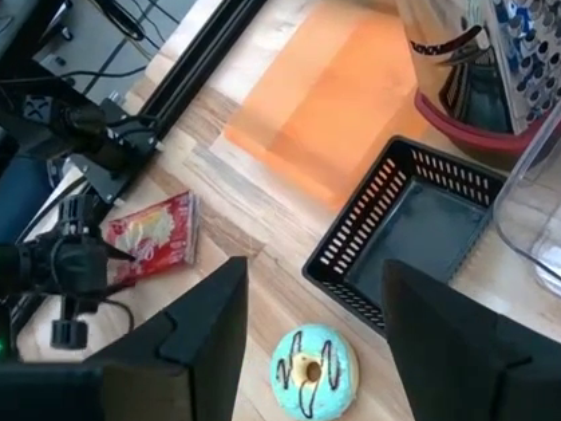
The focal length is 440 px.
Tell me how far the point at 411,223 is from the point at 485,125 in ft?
0.390

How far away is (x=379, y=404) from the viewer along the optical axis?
37.1 centimetres

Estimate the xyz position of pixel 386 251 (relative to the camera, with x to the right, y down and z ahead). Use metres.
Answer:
(0.102, 0.039, 0.420)

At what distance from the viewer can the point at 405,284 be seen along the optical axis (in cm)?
8.9

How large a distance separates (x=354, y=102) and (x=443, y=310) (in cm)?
46.3

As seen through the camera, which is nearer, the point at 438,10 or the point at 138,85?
the point at 438,10

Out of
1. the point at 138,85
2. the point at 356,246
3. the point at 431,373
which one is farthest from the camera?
the point at 138,85

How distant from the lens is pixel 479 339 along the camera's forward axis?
0.066m

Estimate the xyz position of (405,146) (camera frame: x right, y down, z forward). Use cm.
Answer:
(11.4, -5.8, 39.9)

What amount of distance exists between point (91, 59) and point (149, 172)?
8.557 feet

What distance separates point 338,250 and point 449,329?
0.341 metres

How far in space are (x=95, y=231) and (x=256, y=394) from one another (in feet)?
1.193

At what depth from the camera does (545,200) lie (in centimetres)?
36.5

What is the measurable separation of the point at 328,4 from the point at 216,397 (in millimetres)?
531

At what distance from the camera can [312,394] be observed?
0.376m

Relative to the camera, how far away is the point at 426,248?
0.401 metres

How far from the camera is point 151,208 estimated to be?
61.0cm

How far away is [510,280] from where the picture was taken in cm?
35.6

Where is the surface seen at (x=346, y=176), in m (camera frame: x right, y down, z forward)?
(0.072, -0.037, 0.476)

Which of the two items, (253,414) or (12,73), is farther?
(12,73)

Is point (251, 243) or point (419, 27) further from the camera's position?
point (251, 243)

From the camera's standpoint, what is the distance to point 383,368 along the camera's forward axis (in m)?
0.381

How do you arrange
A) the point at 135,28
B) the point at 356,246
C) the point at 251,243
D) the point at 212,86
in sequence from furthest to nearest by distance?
the point at 135,28 → the point at 212,86 → the point at 251,243 → the point at 356,246
